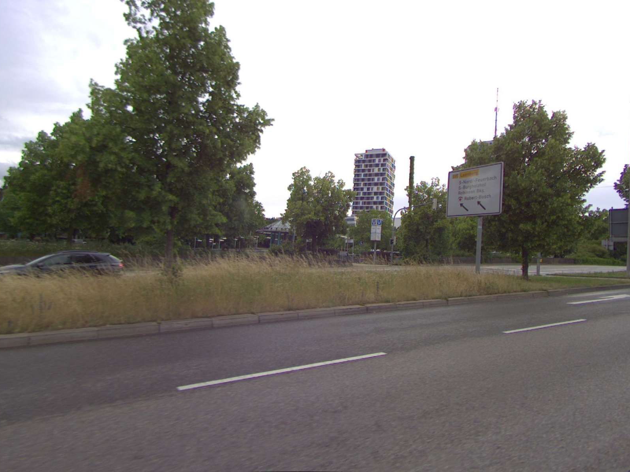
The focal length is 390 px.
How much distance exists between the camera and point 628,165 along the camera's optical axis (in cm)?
2745

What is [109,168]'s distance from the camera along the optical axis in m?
8.09

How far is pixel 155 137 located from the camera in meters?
9.57

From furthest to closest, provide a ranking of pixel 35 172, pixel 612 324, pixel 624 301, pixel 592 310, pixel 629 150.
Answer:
pixel 629 150 → pixel 35 172 → pixel 624 301 → pixel 592 310 → pixel 612 324

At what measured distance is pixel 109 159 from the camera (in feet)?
26.0

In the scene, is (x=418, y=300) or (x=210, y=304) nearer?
(x=210, y=304)

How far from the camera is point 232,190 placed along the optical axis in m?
30.0

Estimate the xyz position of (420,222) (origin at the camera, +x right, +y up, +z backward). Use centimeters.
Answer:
(1175, 148, -4377)

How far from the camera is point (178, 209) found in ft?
31.6

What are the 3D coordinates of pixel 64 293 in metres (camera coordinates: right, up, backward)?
(-5.18, -1.14, -7.79)

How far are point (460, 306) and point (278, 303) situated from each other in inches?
195

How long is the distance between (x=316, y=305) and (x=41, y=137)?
90.0 feet

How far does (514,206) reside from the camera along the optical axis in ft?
60.4

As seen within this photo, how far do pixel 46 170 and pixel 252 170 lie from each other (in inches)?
554

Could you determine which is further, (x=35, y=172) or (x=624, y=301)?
(x=35, y=172)

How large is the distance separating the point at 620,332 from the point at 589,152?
1274 centimetres

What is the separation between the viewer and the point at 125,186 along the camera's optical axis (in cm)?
919

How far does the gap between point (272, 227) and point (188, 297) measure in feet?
153

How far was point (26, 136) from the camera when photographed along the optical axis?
24.9 metres

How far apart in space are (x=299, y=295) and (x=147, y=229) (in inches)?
153

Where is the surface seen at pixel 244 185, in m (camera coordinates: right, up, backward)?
(-5.58, 3.86, -30.42)

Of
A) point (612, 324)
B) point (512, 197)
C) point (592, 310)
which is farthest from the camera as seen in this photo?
point (512, 197)

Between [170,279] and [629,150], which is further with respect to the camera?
[629,150]
